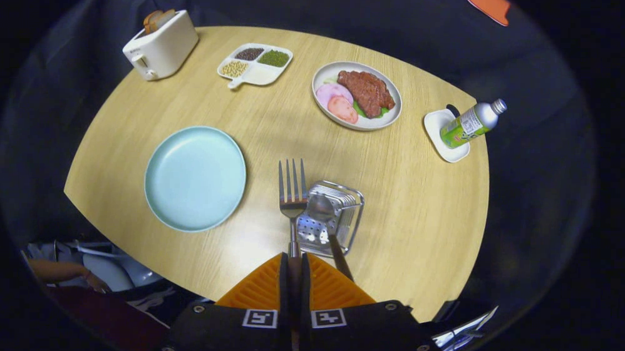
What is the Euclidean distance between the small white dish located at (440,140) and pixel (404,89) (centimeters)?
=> 17.3cm
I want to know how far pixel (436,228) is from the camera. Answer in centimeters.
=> 34.5cm
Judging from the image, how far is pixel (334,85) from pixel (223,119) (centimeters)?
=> 24.1cm
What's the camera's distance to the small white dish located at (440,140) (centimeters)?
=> 39.8cm
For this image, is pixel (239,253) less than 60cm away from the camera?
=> yes
